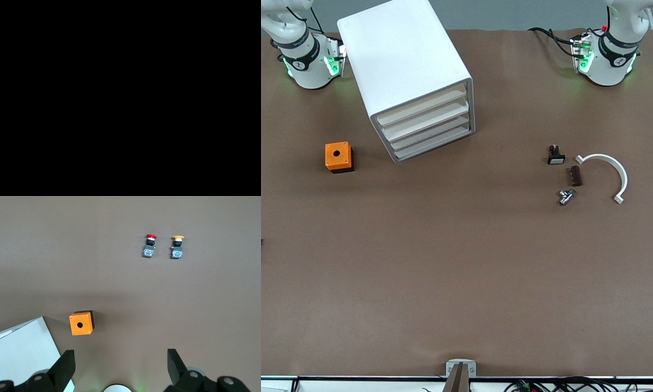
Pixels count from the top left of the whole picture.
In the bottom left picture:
Q1. depth of the cabinet located at (24, 353)
Round it. Use a full sentence.
A1. The range from the camera to the cabinet located at (24, 353) is 0.49 metres.

Q2. depth of pixel (42, 218)
Round it. Use a full sentence.
A2. The range from the camera to pixel (42, 218) is 0.59 metres.

Q3. depth of pixel (90, 374)
Round it. Use a full sentence.
A3. The range from the camera to pixel (90, 374) is 0.69 metres.

Q4. depth of pixel (148, 316)
Round it. Use a full sentence.
A4. The range from the camera to pixel (148, 316) is 0.64 metres.

Q5. depth of pixel (180, 343)
Round it. Use a full sentence.
A5. The range from the camera to pixel (180, 343) is 0.66 metres.

Q6. depth of pixel (252, 345)
Round it. Use a full sentence.
A6. The range from the camera to pixel (252, 345) is 0.65 metres.

Q7. Order pixel (56, 374) and pixel (15, 374) by distance to the camera: which is closest? Use a full sentence.
A7. Comparing pixel (56, 374) and pixel (15, 374), the smaller distance from the camera belongs to pixel (56, 374).

